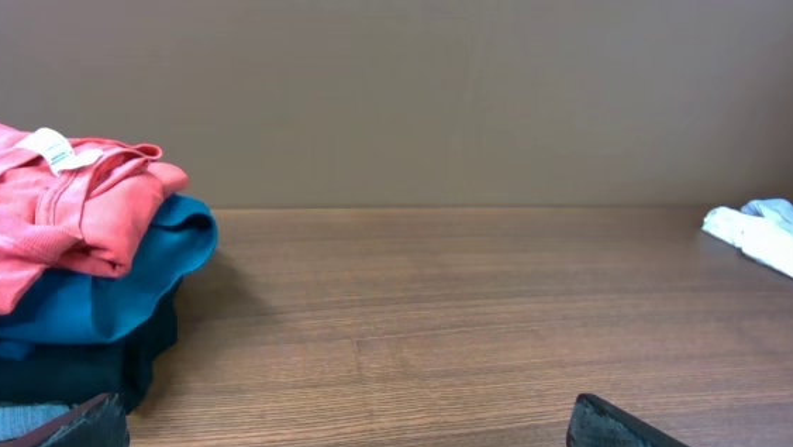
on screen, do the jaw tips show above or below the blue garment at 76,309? below
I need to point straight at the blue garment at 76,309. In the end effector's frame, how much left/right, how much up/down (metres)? left: 0.159; down: 0.072
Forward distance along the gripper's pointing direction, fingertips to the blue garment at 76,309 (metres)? 0.151
